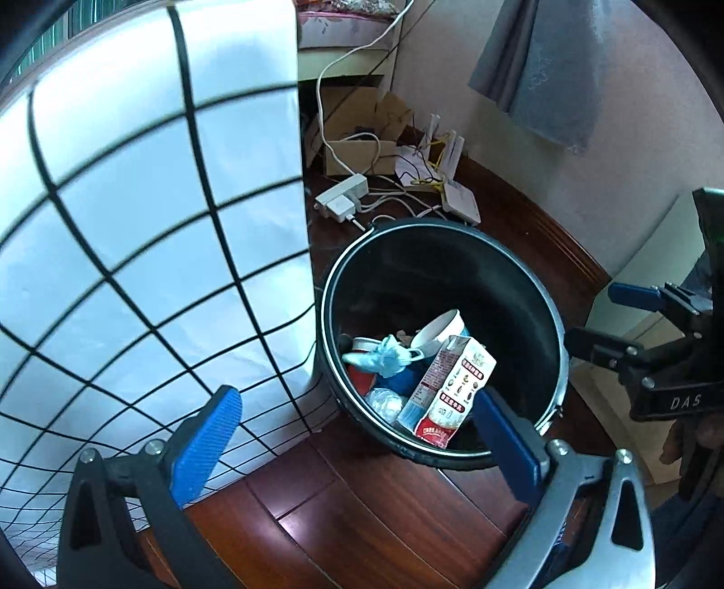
Of the two, the spot at pixel (334, 163) and the spot at pixel (128, 332), which is closest to the camera?

The spot at pixel (128, 332)

closer to camera: the spot at pixel (161, 449) or the spot at pixel (497, 398)?

The spot at pixel (161, 449)

Does the spot at pixel (464, 313) or the spot at pixel (544, 323) sit farther from the camera?

The spot at pixel (464, 313)

Estimate how far from the lens the spot at pixel (257, 209) is.

Approximately 9.9 cm

Kindly provide the distance between the spot at pixel (128, 332) and the spot at pixel (464, 313).

Approximately 35.5 cm

